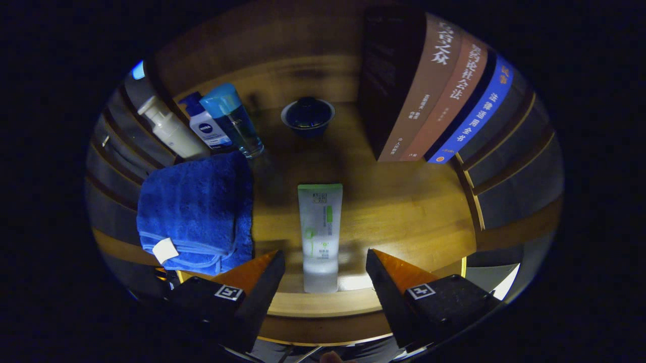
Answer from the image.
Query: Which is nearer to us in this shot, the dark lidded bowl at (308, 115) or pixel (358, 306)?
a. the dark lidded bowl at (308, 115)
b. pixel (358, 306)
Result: b
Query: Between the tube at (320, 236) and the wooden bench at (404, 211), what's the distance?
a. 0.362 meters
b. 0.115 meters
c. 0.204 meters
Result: b
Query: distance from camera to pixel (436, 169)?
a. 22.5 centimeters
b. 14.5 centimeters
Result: a
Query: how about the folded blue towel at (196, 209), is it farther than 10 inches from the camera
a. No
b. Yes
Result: a
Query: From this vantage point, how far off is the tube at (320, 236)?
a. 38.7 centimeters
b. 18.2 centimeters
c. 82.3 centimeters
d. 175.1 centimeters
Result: b
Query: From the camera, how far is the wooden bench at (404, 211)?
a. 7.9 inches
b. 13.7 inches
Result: a
